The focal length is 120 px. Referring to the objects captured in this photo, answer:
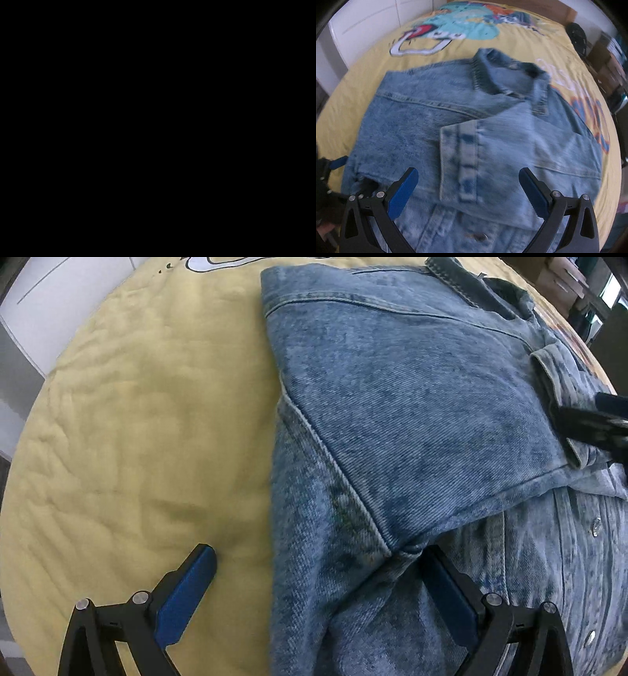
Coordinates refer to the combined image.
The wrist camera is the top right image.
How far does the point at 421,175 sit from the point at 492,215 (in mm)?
107

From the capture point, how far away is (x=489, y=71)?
0.623ft

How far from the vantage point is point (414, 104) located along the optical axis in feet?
0.597

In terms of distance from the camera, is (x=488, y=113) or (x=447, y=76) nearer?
(x=488, y=113)

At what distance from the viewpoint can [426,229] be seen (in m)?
0.114

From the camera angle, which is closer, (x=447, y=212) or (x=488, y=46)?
(x=447, y=212)

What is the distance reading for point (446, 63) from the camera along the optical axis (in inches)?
9.01

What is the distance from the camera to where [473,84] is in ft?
0.658

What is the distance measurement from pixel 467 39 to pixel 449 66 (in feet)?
0.593

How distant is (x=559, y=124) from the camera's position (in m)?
0.182

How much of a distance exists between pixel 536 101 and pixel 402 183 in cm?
22.7

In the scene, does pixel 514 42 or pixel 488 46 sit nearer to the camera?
pixel 488 46

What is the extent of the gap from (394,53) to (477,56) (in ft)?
0.979

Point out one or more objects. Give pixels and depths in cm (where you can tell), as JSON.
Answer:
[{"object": "bedspread", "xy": [374, 62]}, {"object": "folded sleeve cuff", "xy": [460, 163]}, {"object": "jacket", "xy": [425, 121], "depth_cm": 17.2}]

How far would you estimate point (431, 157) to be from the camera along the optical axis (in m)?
0.154

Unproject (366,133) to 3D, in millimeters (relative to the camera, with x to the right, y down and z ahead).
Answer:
(-182, 1, 154)

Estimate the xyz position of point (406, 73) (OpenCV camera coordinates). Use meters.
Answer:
(-0.138, -0.129, 0.212)

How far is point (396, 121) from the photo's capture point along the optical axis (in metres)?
0.168
